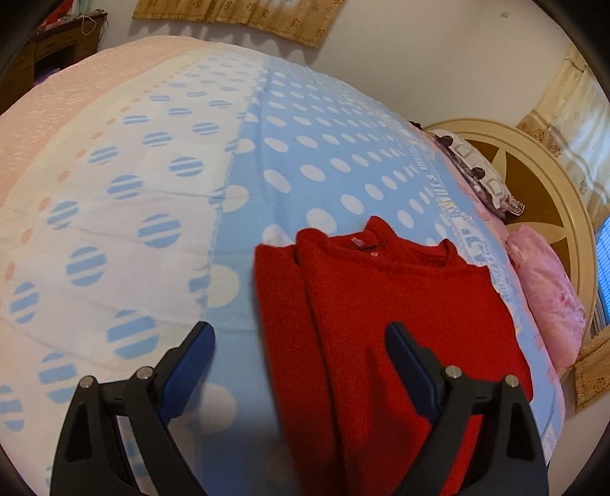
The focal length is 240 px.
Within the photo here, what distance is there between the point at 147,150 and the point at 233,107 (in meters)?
0.158

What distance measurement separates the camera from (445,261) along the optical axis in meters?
0.253

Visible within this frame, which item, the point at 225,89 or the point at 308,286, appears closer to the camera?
the point at 308,286

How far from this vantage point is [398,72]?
1345mm

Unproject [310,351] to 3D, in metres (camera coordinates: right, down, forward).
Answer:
(0.006, 0.048, 0.115)

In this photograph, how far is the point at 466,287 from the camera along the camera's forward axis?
0.792 ft

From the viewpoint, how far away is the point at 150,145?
0.550 ft

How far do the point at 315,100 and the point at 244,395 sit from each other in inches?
21.07

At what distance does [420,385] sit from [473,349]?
185 millimetres

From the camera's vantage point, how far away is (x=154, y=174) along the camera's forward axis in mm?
154

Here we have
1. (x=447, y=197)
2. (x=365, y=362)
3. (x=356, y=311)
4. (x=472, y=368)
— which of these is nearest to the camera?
(x=365, y=362)

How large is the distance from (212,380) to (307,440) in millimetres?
58

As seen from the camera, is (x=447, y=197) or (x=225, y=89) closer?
(x=225, y=89)

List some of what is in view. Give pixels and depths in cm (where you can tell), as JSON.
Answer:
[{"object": "pink pillow", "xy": [545, 294]}, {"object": "blue dotted bedspread", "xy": [324, 153], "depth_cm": 28.6}, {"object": "cream headboard", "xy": [548, 179]}, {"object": "red knit sweater", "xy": [381, 317], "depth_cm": 15.2}, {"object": "patterned pillow", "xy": [477, 172], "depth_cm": 77.9}]

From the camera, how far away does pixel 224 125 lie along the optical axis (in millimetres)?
229

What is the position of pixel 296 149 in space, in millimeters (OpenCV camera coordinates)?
(-3, -134, 259)

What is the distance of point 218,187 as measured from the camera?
0.174 meters

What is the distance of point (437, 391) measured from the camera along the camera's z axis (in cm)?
6.0
